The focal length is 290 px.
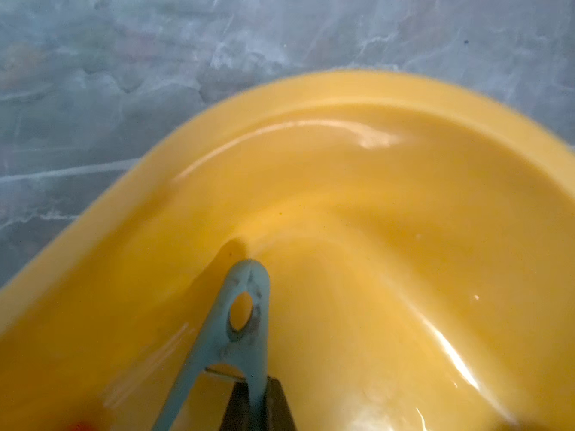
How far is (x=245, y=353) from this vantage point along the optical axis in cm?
9.6

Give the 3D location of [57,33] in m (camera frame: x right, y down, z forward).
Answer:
(-0.102, -0.075, 0.122)

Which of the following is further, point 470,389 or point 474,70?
point 474,70

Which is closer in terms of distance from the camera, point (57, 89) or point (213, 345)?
point (213, 345)

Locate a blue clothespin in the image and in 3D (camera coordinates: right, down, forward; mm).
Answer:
[242, 329], at (-17, 39, 101)

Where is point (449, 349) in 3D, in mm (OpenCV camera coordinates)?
(58, 45, 107)

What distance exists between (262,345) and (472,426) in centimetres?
7.9

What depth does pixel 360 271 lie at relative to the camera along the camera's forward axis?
10.9 cm

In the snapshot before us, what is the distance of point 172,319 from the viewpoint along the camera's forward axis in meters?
0.104

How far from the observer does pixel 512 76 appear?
128mm

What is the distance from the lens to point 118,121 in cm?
11.7

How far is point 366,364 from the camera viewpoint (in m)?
0.105

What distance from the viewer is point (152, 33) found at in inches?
4.87

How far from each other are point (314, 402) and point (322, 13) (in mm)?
146

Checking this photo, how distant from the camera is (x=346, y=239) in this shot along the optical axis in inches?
4.28

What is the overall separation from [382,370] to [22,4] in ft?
0.688

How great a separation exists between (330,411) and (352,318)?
32 mm

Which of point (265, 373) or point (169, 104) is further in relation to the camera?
point (169, 104)
